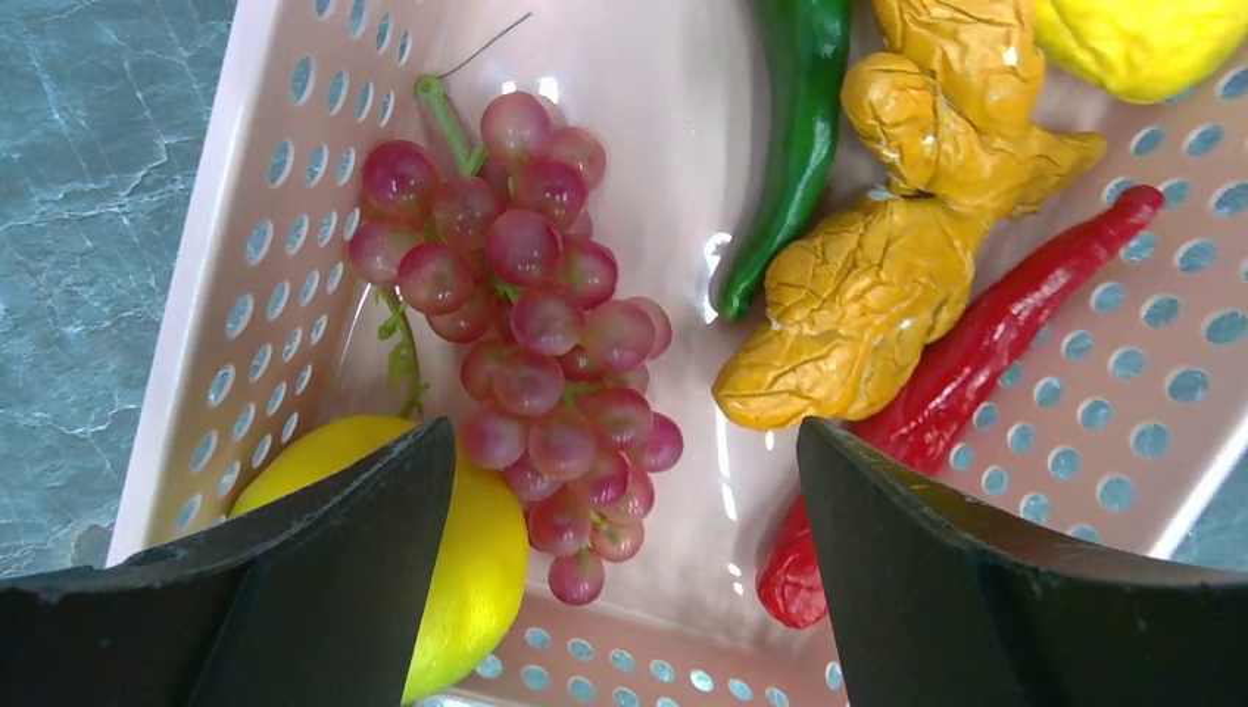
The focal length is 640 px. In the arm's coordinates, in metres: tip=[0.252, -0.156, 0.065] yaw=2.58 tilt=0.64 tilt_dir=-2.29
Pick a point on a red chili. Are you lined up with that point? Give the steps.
Red chili: at (911, 430)
Spot straight below the gripper: (618, 409)
Error right in the picture ~ 0.092 m
Error up in the picture ~ -0.017 m
Picture right, in the arm's axes = (cos(yaw), sin(yaw)) = (cos(2.58), sin(2.58)) = (-0.846, 0.533)
Picture up, in the arm's axes = (-sin(yaw), cos(yaw)) = (-0.533, -0.846)
Move = error right * picture right + error up * picture up = 0.092 * (-0.846, 0.533) + (-0.017) * (-0.533, -0.846) = (-0.069, 0.063) m
New position = tip + move = (0.252, -0.156) + (-0.069, 0.063) = (0.183, -0.093) m
Distance to move = sqrt((-0.069)**2 + 0.063**2) = 0.093 m
Lined up (within 0.02 m)? 0.093 >= 0.02, so no
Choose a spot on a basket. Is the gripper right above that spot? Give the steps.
Basket: at (1103, 445)
Spot straight below the gripper: (618, 409)
Error right in the picture ~ 0.120 m
Error up in the picture ~ -0.007 m
Picture right, in the arm's axes = (cos(yaw), sin(yaw)) = (cos(2.58), sin(2.58)) = (-0.846, 0.533)
Picture up, in the arm's axes = (-sin(yaw), cos(yaw)) = (-0.533, -0.846)
Move = error right * picture right + error up * picture up = 0.120 * (-0.846, 0.533) + (-0.007) * (-0.533, -0.846) = (-0.098, 0.070) m
New position = tip + move = (0.252, -0.156) + (-0.098, 0.070) = (0.154, -0.086) m
Distance to move = sqrt((-0.098)**2 + 0.070**2) = 0.120 m
Lined up (within 0.02 m)? 0.120 >= 0.02, so no
